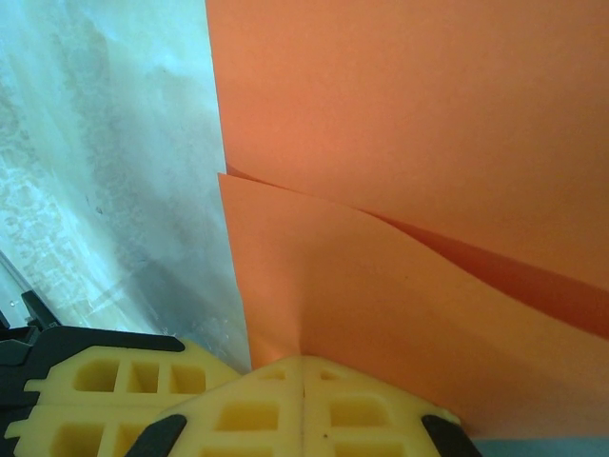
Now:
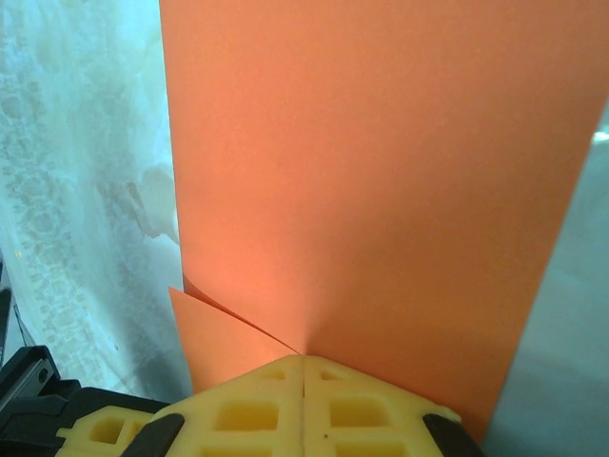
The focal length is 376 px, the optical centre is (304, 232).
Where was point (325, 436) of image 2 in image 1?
on the gripper
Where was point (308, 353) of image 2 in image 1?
moved
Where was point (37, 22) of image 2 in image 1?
out of view
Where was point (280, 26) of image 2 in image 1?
out of view
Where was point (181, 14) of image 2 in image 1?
out of view
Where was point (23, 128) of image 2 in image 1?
out of view
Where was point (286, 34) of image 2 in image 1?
out of view
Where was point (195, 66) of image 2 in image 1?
out of view
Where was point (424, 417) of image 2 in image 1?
on the gripper
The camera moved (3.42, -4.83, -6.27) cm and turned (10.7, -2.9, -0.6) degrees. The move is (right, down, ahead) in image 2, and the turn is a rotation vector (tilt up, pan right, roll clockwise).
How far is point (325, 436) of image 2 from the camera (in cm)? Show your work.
Same point in image 1: it moves with the camera, so can't triangulate
Depth: about 5.7 cm
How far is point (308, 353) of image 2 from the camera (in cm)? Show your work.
Same point in image 1: it moved, so can't triangulate
Depth: about 9.3 cm
